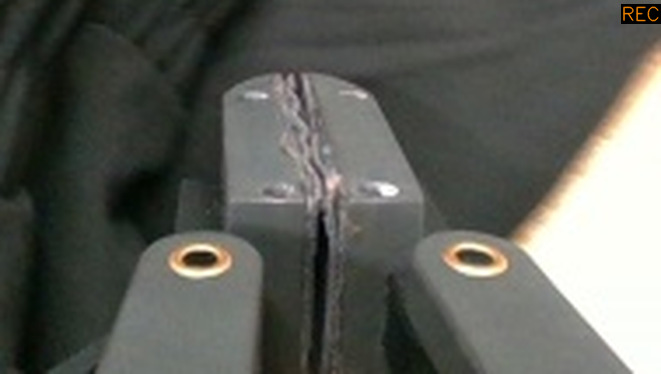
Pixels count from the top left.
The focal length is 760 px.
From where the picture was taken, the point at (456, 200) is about 5.0 inches away.
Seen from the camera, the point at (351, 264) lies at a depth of 3.2 inches.
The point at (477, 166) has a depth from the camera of 5.1 inches.
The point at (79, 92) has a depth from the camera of 5.0 inches.
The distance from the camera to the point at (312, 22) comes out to 5.8 inches.
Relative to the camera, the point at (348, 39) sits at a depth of 5.7 inches.
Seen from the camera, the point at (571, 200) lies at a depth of 4.6 inches.
